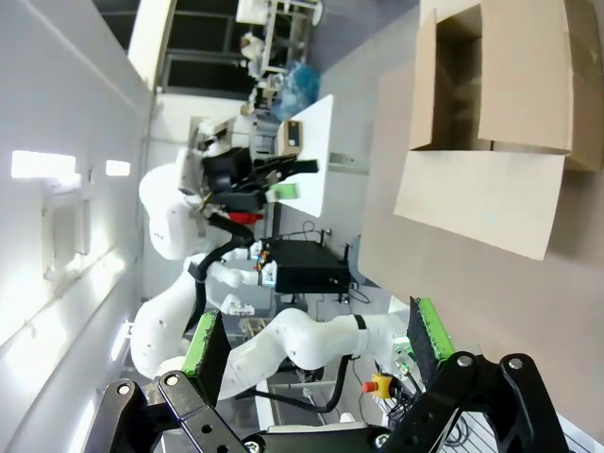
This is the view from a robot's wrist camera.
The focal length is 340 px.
Quick one: the spot at column 474, row 98 or the spot at column 574, row 185, which is farther out from the camera?
Answer:
The spot at column 474, row 98.
Need the farther of the spot at column 291, row 280 and the spot at column 143, row 253 from the camera.
Answer:
The spot at column 143, row 253.
Say the depth of the spot at column 94, row 136.
Answer:
Roughly 2.91 m.
Checking: how far is the spot at column 41, row 281 from my camera right now?
Answer:
Roughly 2.03 m.
